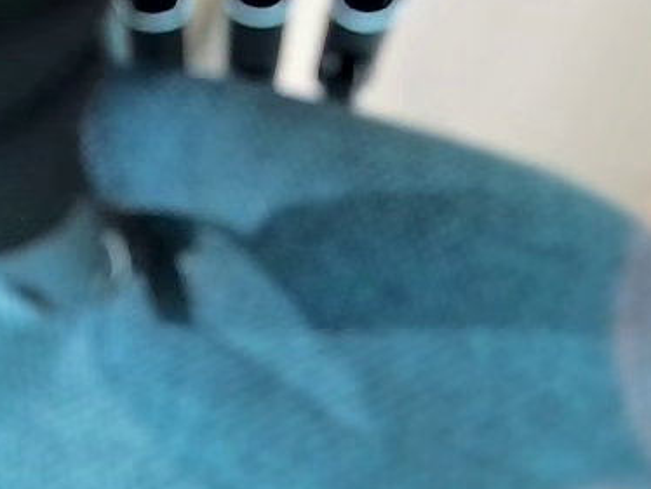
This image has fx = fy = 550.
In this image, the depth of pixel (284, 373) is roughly 0.101 m.
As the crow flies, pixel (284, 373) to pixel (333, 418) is 0.011 m.
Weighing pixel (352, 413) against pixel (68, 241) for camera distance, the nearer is pixel (68, 241).
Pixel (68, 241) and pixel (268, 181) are 0.043 m apart.
